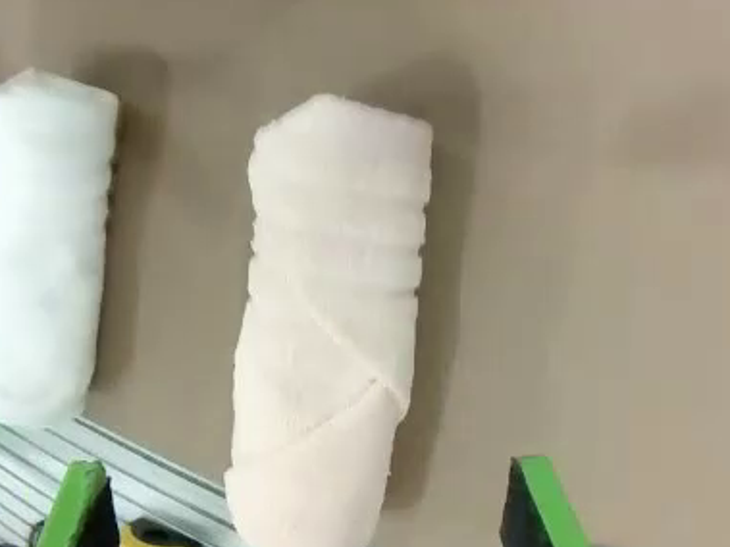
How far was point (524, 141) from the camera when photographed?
0.310 meters

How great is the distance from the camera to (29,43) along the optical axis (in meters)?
0.436

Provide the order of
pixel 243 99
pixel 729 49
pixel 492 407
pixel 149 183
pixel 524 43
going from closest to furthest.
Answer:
pixel 729 49, pixel 524 43, pixel 492 407, pixel 243 99, pixel 149 183

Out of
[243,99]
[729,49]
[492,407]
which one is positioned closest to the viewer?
[729,49]

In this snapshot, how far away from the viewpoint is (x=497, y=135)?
12.39 inches

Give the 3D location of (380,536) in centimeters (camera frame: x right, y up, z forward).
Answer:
(1.0, -14.4, 36.7)

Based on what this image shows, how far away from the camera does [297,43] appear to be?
35.1cm

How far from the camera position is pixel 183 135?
38.8 centimetres

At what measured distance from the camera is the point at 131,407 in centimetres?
43.3

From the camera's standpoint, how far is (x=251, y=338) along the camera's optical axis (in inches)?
11.96

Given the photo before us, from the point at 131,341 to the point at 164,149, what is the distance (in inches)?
4.88

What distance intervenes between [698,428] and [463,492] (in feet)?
0.402

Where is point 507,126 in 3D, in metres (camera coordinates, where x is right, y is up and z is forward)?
(0.065, 0.067, 0.312)

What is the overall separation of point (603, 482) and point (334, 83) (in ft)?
0.776

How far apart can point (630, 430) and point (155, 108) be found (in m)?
0.313

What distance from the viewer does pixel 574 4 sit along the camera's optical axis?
291 millimetres

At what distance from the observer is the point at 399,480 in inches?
14.08

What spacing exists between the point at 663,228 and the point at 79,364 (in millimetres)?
333

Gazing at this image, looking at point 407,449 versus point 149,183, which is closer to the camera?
point 407,449

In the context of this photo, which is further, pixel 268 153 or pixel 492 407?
pixel 492 407

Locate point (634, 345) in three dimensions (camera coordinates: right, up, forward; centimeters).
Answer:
(12.2, -3.2, 30.0)

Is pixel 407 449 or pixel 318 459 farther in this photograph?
pixel 407 449

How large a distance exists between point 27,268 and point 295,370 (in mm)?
177
